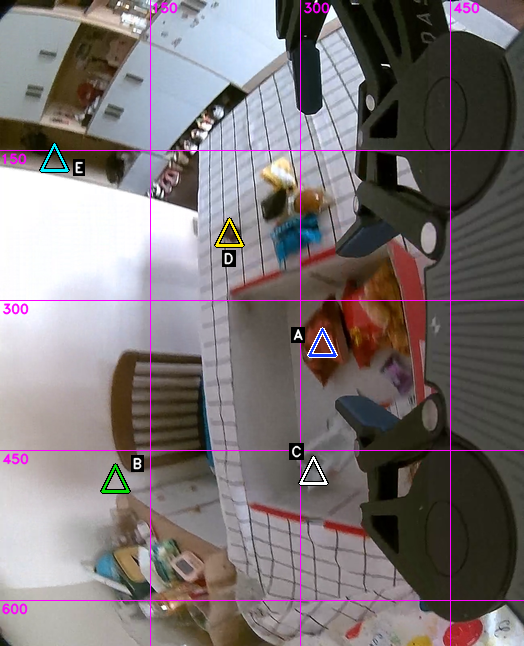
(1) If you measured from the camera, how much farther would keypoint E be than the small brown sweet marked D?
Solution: around 1512 millimetres
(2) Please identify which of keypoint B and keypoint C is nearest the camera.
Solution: keypoint C
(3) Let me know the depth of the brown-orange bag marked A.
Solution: around 309 millimetres
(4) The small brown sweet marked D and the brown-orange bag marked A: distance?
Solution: around 297 millimetres
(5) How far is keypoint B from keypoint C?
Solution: around 871 millimetres
